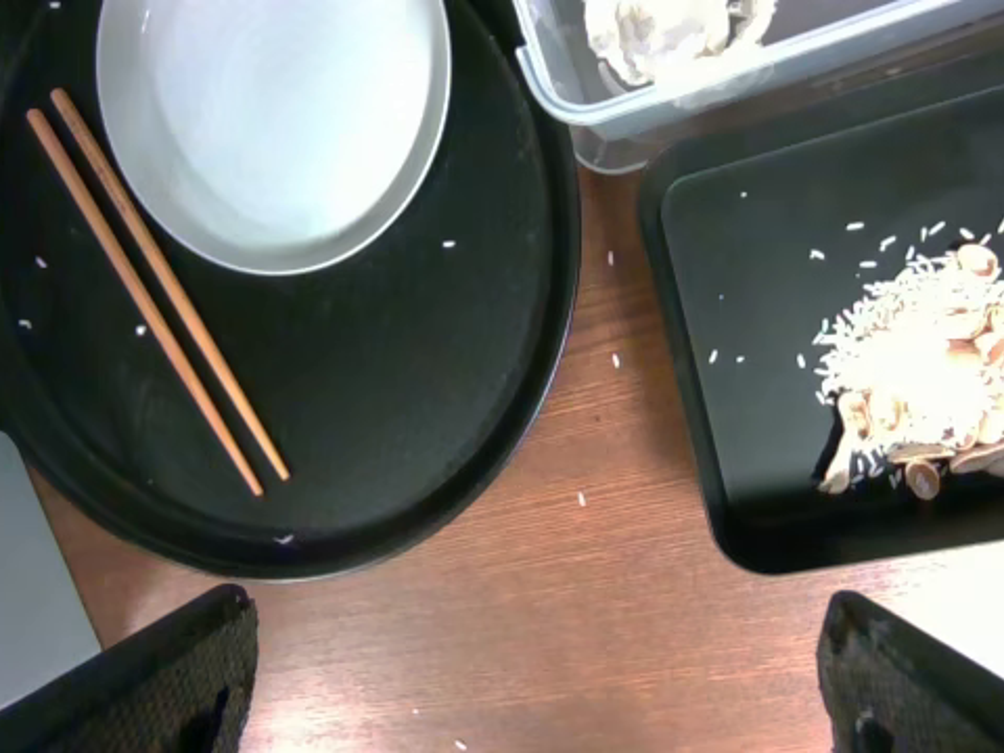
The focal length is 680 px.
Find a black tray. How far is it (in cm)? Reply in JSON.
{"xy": [992, 137], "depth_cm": 28.0}
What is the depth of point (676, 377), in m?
0.32
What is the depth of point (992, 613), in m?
0.31
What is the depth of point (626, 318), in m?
0.32
